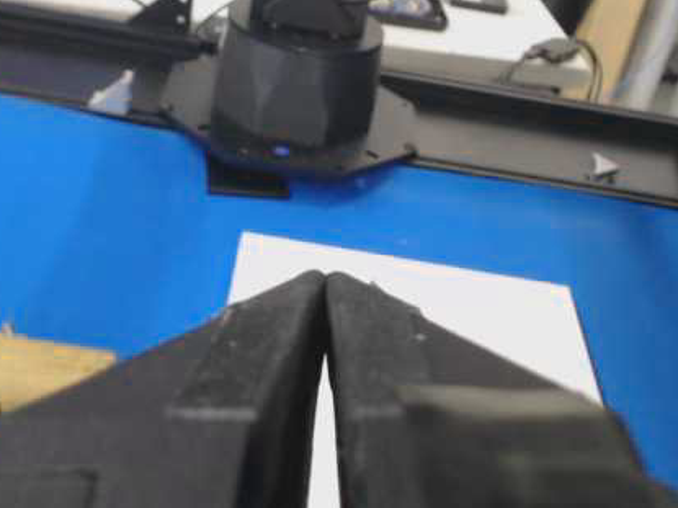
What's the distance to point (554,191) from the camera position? around 32.4 inches
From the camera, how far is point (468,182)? around 31.9 inches
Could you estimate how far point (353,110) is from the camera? around 30.6 inches
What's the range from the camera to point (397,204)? around 30.0 inches
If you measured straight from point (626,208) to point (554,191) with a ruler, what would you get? around 2.2 inches
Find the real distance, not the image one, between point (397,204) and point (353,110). around 3.1 inches
